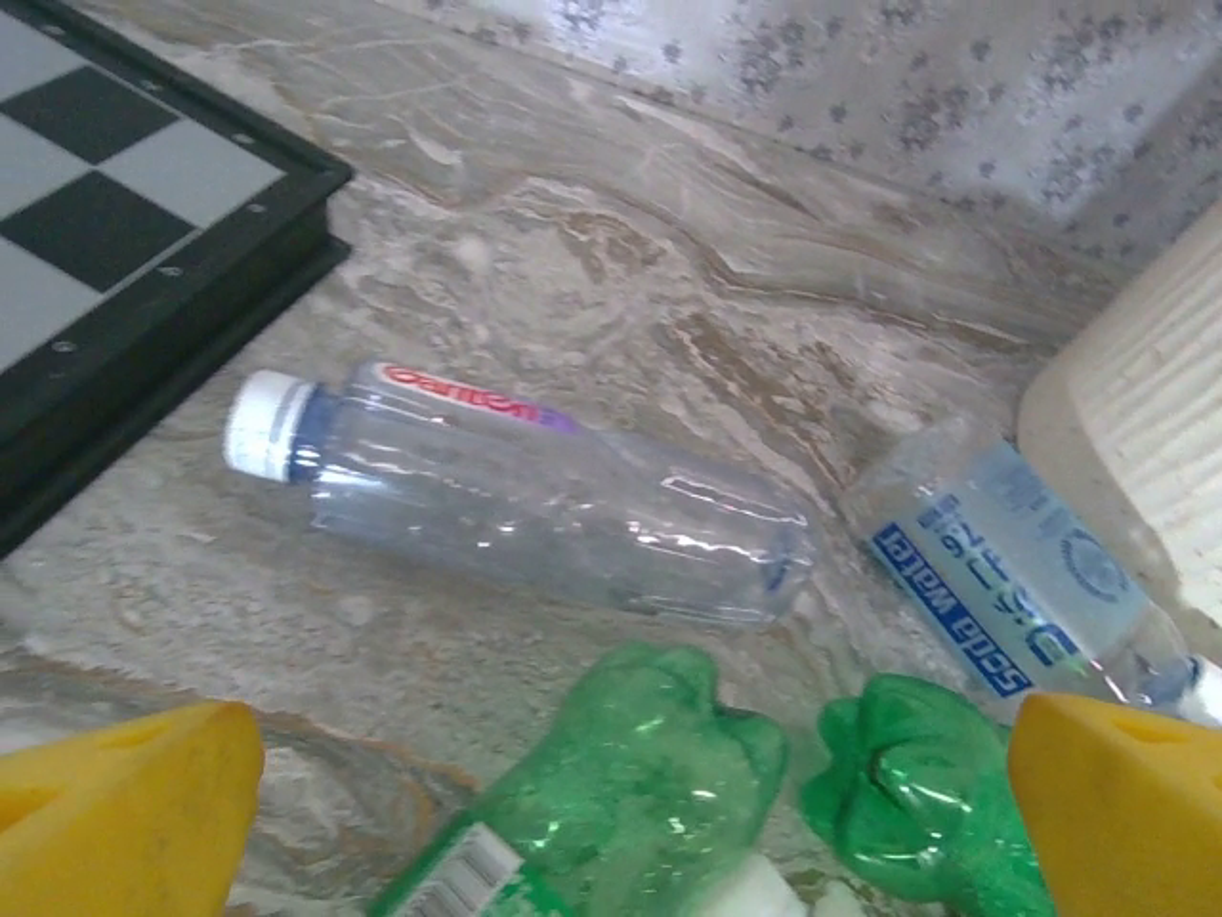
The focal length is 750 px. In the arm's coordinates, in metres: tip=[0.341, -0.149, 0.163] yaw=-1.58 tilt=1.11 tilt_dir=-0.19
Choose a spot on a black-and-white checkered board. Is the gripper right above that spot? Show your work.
Black-and-white checkered board: pixel (111, 180)
Where the gripper would land: (487, 850)
Gap right in the image ≈ -0.144 m
Gap up in the image ≈ 0.189 m
Image right, in the arm's axes = (cos(yaw), sin(yaw)) = (cos(-1.58), sin(-1.58)) = (-0.009, -1.000)
Image up, in the arm's axes = (-sin(yaw), cos(yaw)) = (1.000, -0.009)
Move = gap right × image right + gap up × image up = -0.144 × (-0.009, -1.000) + 0.189 × (1.000, -0.009) = (0.190, 0.142) m
Target = tip + move = (0.341, -0.149) + (0.190, 0.142) = (0.531, -0.007) m
Distance to move = √(0.190² + 0.142²) = 0.237 m
Lined up (within 0.02 m)? 0.237 ≥ 0.02, so no
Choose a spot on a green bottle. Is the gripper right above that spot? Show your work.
Green bottle: pixel (631, 816)
Where the gripper would land: (487, 850)
Gap right in the image ≈ 0.031 m
Gap up in the image ≈ 0.008 m
Image right, in the arm's axes = (cos(yaw), sin(yaw)) = (cos(-1.58), sin(-1.58)) = (-0.009, -1.000)
Image up, in the arm's axes = (-sin(yaw), cos(yaw)) = (1.000, -0.009)
Move = gap right × image right + gap up × image up = 0.031 × (-0.009, -1.000) + 0.008 × (1.000, -0.009) = (0.008, -0.031) m
Target = tip + move = (0.341, -0.149) + (0.008, -0.031) = (0.349, -0.180) m
Distance to move = √(0.008² + (-0.031)²) = 0.032 m
Lined up (within 0.02 m)? 0.032 ≥ 0.02, so no
